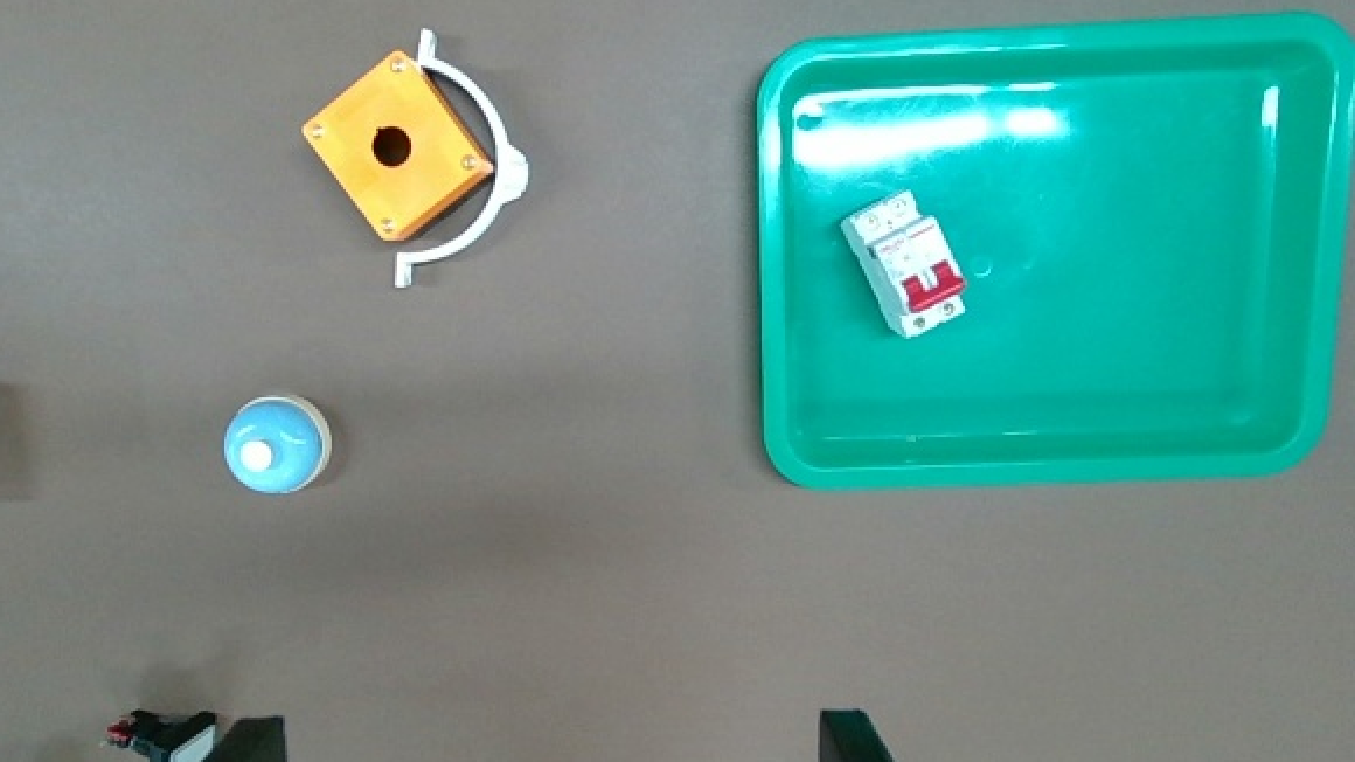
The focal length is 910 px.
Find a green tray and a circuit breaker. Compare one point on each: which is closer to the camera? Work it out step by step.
Green tray: at (1169, 447), depth ≈ 54.5 cm
Circuit breaker: at (902, 265), depth ≈ 48.7 cm
Depths: 48.7 < 54.5
Closer: circuit breaker
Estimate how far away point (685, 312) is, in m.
0.56
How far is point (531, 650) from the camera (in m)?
0.61
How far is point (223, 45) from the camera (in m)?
0.55
